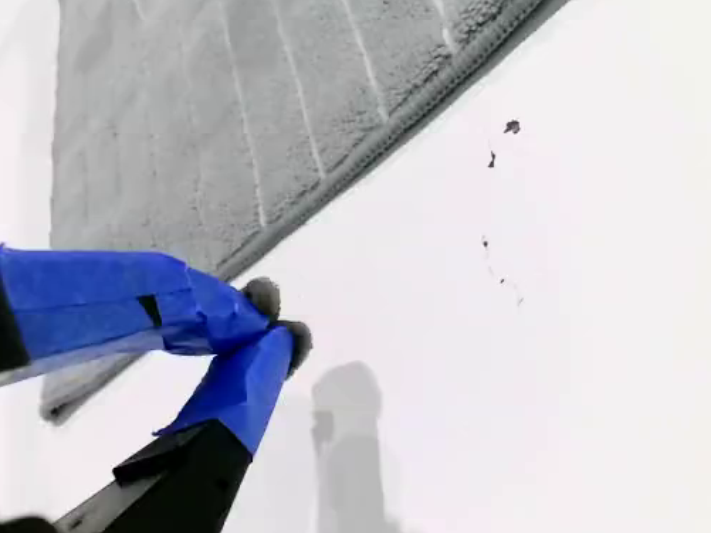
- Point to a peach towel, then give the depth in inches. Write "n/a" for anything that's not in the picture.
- n/a
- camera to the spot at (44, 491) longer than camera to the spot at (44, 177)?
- No.
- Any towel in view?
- Yes.
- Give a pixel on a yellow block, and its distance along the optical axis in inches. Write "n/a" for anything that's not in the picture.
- n/a
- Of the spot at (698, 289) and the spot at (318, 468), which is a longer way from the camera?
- The spot at (318, 468).
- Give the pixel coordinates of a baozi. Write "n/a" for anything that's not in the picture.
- n/a
